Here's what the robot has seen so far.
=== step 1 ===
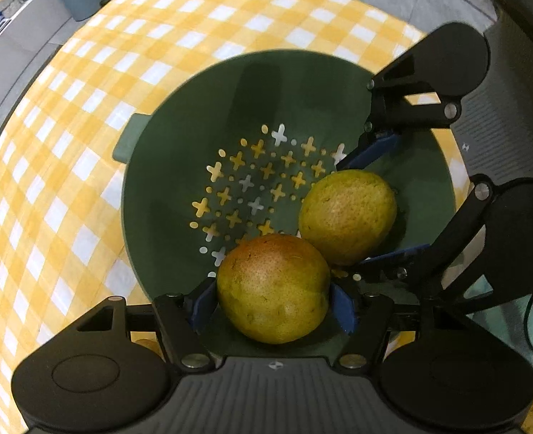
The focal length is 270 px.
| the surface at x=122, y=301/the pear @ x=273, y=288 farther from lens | the pear @ x=273, y=288 |
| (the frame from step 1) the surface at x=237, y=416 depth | 1.6 in |
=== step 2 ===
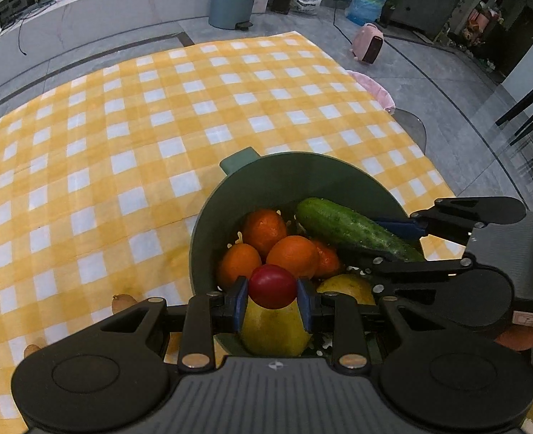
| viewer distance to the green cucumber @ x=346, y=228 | 8.6 in |
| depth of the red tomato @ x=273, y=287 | 5.7 in |
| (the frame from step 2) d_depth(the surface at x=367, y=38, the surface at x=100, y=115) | 35.0 in |
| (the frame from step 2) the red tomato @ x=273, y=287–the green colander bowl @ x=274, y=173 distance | 4.6 in |
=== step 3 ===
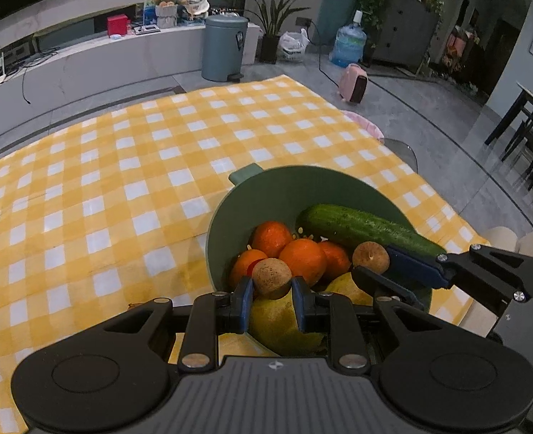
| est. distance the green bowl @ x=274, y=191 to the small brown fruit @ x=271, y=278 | 5.2 in |
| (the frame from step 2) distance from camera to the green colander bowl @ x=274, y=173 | 9.3 in |
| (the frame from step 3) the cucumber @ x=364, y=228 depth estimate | 9.1 in |
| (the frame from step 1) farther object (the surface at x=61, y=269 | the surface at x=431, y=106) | the surface at x=61, y=269 |
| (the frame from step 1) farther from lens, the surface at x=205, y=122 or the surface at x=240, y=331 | the surface at x=205, y=122 |
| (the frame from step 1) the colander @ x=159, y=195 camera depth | 6.4 in |
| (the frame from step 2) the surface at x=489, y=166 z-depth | 48.6 in |
